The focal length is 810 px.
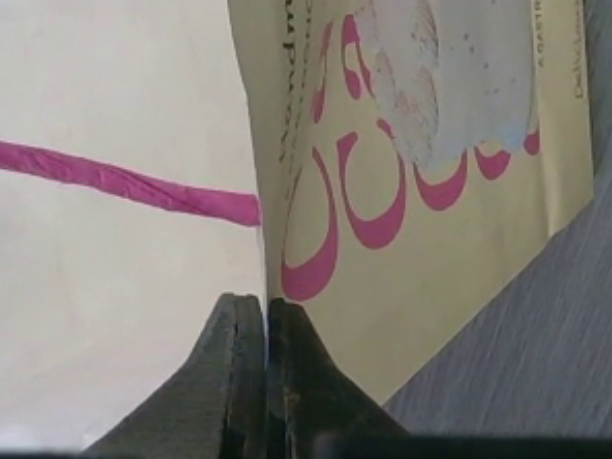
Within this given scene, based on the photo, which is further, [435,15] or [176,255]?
[176,255]

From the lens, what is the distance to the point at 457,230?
0.503ft

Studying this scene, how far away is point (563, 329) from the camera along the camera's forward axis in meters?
0.39

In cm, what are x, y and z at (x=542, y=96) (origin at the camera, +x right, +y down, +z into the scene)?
(5.5, -3.1, 18.9)

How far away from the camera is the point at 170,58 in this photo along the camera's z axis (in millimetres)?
176

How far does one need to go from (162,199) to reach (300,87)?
0.278ft

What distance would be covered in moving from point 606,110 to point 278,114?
0.28m

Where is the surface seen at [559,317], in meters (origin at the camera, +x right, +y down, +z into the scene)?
(0.119, 0.041, 0.385)

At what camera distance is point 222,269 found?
0.17 m

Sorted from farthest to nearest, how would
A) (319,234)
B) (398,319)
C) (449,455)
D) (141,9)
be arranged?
(141,9) → (398,319) → (319,234) → (449,455)

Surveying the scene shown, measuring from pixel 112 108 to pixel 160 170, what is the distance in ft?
0.06

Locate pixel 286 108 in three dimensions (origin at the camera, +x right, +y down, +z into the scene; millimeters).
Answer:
(-2, -14, 97)

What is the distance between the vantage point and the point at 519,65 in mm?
176

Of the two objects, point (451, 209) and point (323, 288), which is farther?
point (451, 209)

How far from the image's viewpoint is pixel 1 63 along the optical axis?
0.19 metres

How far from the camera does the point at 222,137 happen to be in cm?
17.5

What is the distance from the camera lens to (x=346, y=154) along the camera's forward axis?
0.12 m

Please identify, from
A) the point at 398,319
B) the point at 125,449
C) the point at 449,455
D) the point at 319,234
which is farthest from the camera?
the point at 398,319

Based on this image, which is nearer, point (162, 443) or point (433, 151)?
point (162, 443)

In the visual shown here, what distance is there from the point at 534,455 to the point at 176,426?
0.06 metres

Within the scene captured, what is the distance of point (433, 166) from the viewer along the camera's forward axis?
14.4cm
